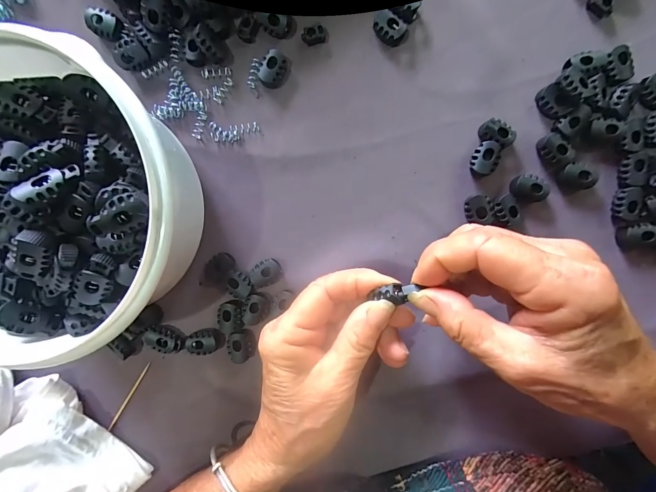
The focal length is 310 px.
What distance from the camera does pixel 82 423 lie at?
0.223m

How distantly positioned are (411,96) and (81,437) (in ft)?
1.085

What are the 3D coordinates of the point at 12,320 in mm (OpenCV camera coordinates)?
(-171, 40, 169)

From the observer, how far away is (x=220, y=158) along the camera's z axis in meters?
0.219

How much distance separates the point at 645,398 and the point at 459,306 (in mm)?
78

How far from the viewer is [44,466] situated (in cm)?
20.9

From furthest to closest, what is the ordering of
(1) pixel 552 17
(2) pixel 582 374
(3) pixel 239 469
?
(1) pixel 552 17 → (3) pixel 239 469 → (2) pixel 582 374

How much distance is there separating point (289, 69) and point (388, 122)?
0.253 ft

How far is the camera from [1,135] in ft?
0.552

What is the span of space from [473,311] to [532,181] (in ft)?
0.366

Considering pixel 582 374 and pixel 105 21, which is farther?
pixel 105 21

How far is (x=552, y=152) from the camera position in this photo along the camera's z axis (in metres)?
0.202

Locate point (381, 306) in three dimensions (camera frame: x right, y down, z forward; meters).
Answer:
(0.030, 0.034, 0.173)

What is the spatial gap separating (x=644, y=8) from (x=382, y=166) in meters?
0.192

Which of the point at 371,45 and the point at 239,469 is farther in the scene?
the point at 371,45

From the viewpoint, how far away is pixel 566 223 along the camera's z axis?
21.4 cm

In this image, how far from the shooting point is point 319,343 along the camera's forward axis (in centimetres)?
18.2

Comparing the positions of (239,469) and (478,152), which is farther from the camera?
(478,152)

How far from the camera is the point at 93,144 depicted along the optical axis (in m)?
0.160

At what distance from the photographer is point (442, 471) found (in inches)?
8.38

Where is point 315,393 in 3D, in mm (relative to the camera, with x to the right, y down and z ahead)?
(-7, 78, 165)

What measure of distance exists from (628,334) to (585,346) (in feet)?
0.052

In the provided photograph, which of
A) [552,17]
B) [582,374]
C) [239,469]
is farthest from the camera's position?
[552,17]
